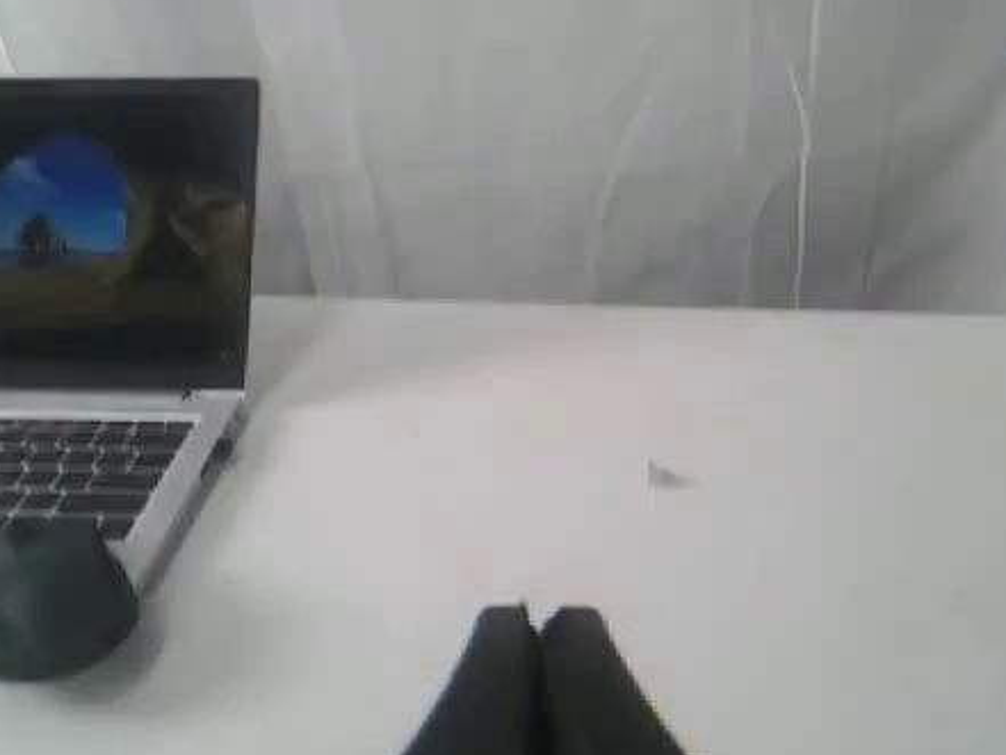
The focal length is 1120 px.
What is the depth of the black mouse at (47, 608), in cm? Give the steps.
Actual span ≈ 7.4 cm
Endpoints: (25, 520), (64, 677)
Span in pixels = sqrt((64 - 25)^2 + (677 - 520)^2) = 162 px
Distance = focal length * actual span / span in pixels = 1120 * 7.4 / 162 = 51.2 cm
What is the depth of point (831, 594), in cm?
52.0
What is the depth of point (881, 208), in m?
0.790
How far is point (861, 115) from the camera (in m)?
0.757
